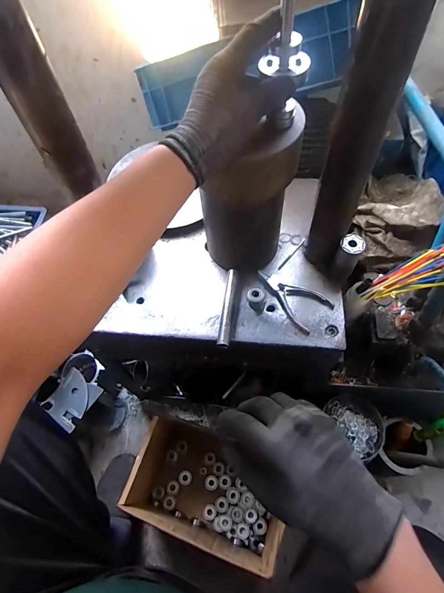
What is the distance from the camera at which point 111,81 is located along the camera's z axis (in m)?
0.95

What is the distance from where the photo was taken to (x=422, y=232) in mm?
710

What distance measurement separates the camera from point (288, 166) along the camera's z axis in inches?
16.73

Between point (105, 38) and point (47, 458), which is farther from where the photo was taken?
point (105, 38)

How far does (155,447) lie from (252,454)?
51.5 centimetres

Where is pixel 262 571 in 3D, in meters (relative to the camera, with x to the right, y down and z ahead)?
(0.071, 0.478, 0.595)

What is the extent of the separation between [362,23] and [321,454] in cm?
39.7

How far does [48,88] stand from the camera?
1.332ft

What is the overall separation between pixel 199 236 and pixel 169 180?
337 millimetres

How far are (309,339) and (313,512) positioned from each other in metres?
0.29

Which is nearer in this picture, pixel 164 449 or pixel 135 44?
pixel 164 449

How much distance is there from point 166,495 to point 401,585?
0.66 m

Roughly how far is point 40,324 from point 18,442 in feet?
0.99

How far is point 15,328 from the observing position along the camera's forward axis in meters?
0.26

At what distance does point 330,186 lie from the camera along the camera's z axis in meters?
0.48

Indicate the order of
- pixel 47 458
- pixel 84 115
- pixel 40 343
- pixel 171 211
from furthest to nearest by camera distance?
pixel 84 115 → pixel 47 458 → pixel 171 211 → pixel 40 343

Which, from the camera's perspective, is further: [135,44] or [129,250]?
[135,44]

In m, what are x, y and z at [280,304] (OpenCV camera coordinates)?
(0.098, 0.014, 0.571)

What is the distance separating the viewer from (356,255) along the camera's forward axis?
54.1 cm

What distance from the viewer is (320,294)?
1.862 feet

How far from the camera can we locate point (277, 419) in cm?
31.2

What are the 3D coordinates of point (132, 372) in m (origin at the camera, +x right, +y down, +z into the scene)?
(-0.243, 0.207, 0.926)

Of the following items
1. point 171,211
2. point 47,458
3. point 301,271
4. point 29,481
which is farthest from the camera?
point 301,271
